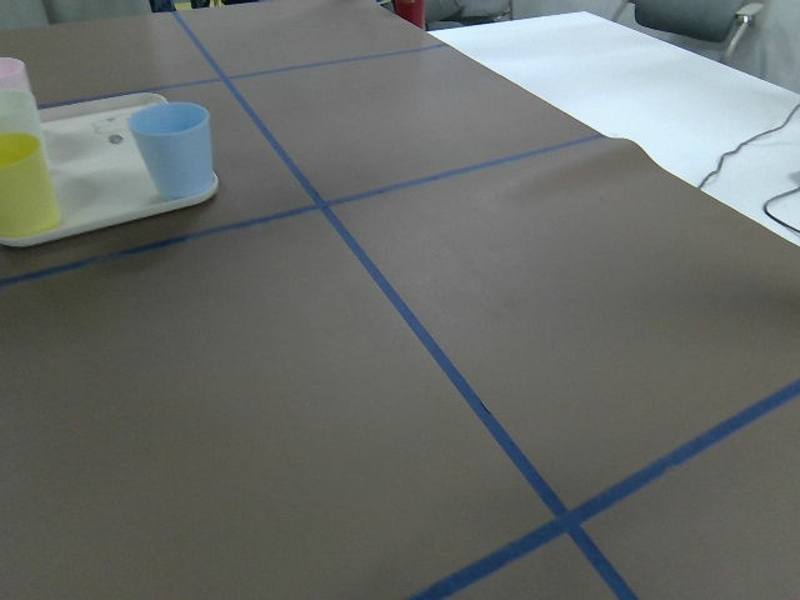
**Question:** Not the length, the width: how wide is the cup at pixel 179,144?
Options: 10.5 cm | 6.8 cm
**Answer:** 6.8 cm

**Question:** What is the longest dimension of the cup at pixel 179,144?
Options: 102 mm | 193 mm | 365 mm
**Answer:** 102 mm

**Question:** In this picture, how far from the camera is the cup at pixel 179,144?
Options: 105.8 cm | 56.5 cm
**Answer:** 56.5 cm

